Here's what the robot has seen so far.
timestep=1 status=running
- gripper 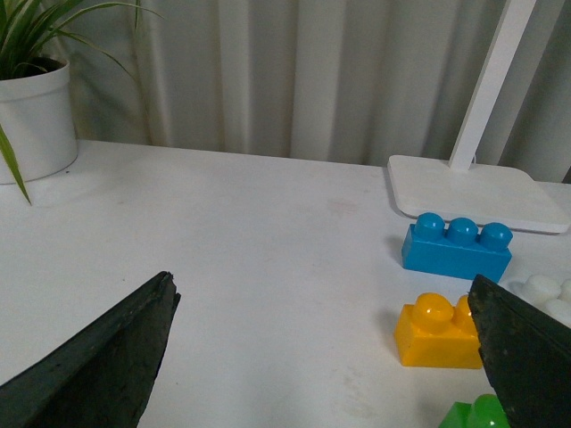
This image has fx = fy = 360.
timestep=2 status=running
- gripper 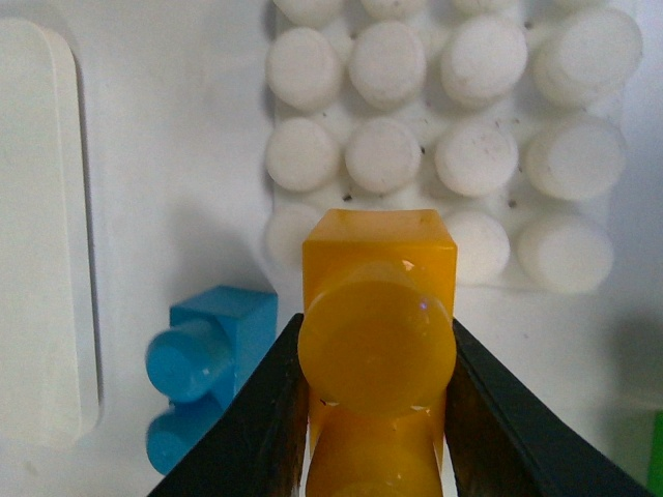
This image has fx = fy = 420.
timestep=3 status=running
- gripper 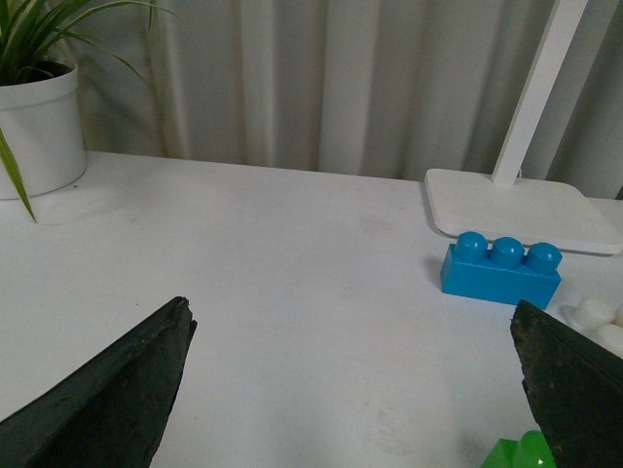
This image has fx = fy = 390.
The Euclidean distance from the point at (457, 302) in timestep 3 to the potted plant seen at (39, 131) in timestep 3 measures fifty-two centimetres.
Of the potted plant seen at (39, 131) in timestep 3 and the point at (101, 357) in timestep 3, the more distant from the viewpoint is the potted plant seen at (39, 131) in timestep 3.
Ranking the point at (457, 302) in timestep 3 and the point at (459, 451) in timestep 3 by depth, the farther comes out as the point at (457, 302) in timestep 3.
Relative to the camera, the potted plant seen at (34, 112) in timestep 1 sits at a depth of forty-six centimetres.
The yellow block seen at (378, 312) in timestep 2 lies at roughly seven centimetres from the camera.
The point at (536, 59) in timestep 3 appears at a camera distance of forty-seven centimetres.
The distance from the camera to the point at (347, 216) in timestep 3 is fifty-one centimetres.
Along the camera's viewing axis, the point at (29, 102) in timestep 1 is forty-five centimetres out.
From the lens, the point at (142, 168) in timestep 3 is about sixty-one centimetres away.
